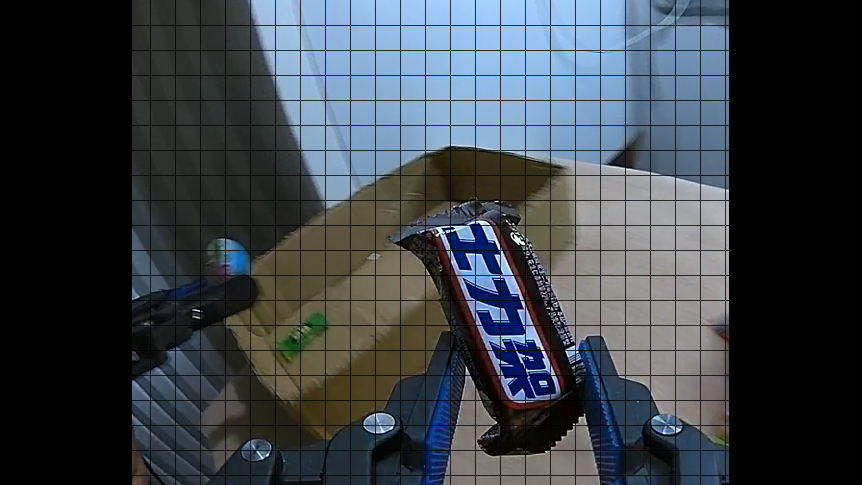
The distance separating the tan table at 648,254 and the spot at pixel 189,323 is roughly 11.8 inches.
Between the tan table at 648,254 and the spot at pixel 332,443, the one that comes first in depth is the spot at pixel 332,443.
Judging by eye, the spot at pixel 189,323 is 6.7 inches from the camera.
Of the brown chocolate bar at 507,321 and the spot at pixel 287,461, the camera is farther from the brown chocolate bar at 507,321.
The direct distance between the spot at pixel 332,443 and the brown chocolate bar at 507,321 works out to 2.1 inches.
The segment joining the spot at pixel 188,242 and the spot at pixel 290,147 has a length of 7.2 inches.
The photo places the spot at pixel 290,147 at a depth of 13.5 inches.
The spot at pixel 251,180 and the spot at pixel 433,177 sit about 8.3 inches from each other.
